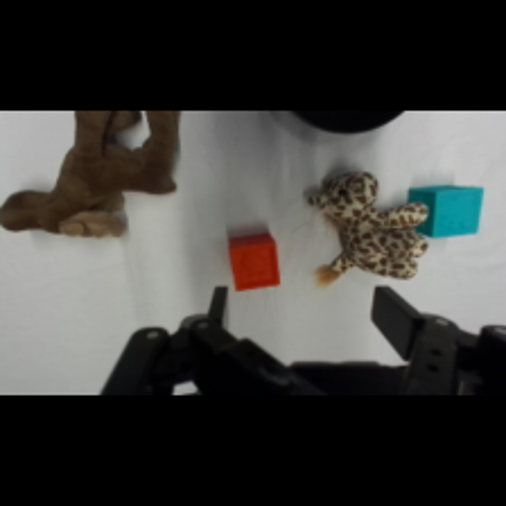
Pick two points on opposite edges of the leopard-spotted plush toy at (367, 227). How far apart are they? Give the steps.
Real span ≈ 11.9 cm
Endpoints: (365, 173), (370, 272)
Span in pixels = √((370 - 365)² + (272 - 173)²) = 99 px
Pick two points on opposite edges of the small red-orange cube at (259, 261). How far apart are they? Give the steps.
Real span ≈ 5.4 cm
Endpoints: (231, 265), (276, 259)
Span in pixels = √((276 - 231)² + (265 - 259)²) = 45 px
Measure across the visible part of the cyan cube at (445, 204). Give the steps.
Real span ≈ 5.9 cm
Endpoints: (445, 186), (445, 236)
Span in pixels = 236 - 186 = 50 px
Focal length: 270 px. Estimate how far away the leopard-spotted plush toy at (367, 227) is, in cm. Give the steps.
Distance from the camera = focal length × real span / span in pixels = 270 × 11.9 / 99 = 32.5 cm
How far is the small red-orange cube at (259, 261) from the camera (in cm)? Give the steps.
Distance from the camera = focal length × real span / span in pixels = 270 × 5.4 / 45 = 32.4 cm
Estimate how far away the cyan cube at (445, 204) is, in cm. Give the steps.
Distance from the camera = focal length × real span / span in pixels = 270 × 5.9 / 50 = 31.9 cm
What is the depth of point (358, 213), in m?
0.317
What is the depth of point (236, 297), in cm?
39.4
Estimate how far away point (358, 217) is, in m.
0.324
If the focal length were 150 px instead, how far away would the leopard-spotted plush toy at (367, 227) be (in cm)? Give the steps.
Distance from the camera = focal length × real span / span in pixels = 150 × 11.9 / 99 = 18.0 cm
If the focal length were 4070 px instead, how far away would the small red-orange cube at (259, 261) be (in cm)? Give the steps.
Distance from the camera = focal length × real span / span in pixels = 4070 × 5.4 / 45 = 488.4 cm
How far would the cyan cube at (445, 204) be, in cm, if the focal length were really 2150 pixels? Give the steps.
Distance from the camera = focal length × real span / span in pixels = 2150 × 5.9 / 50 = 253.7 cm
